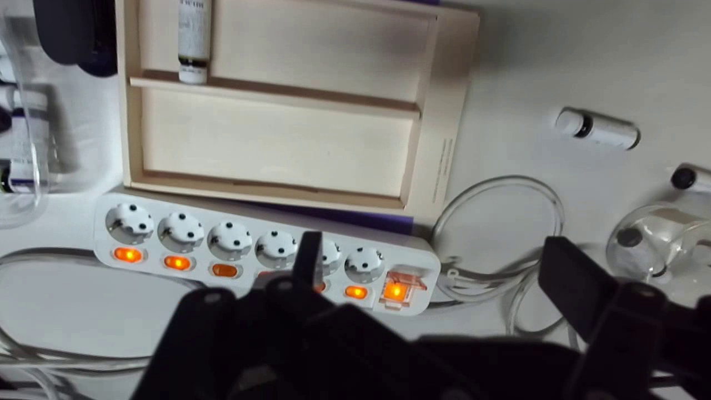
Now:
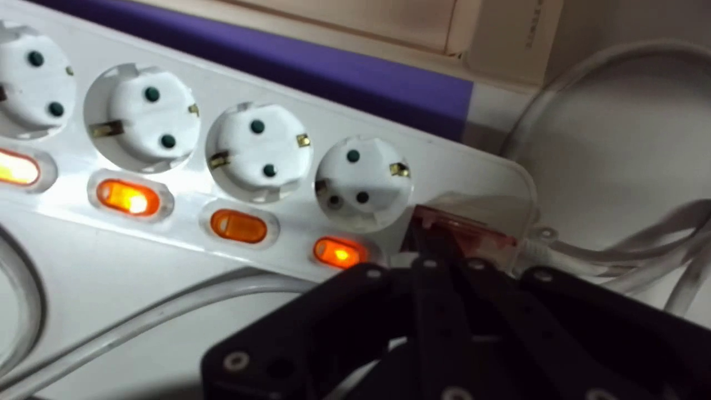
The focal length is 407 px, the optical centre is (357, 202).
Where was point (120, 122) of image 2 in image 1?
[263, 245]
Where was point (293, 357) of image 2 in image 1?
on the gripper
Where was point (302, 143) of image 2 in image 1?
[338, 249]
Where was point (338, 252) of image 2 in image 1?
[355, 291]
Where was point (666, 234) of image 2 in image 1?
[525, 263]
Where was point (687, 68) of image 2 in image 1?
[522, 187]
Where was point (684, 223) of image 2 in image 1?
[532, 258]
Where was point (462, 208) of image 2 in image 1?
[407, 271]
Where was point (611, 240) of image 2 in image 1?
[493, 269]
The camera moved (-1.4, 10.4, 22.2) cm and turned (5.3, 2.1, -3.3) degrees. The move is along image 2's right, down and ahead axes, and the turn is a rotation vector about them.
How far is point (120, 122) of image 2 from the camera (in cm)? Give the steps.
Match in image 1: (263, 245)
Lens distortion: small
Without the rotation = (263, 245) rotated by (-5.3, -2.1, 3.3) degrees = (242, 278)
Shift in y = 278 - 122 = 156 px
Pixels from centre = 278 - 202 = 76 px
Depth = (focal length * move down - pixels from centre * move ahead) / shift = (407 * 10.4 - 76 * 22.2) / 156 = (4232.8 - 1687.2) / 156 = 2545.6 / 156 = 16.3 cm
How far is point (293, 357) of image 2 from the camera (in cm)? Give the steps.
Match in image 1: it moves with the camera, so can't triangulate
Depth ~ 8.9 cm
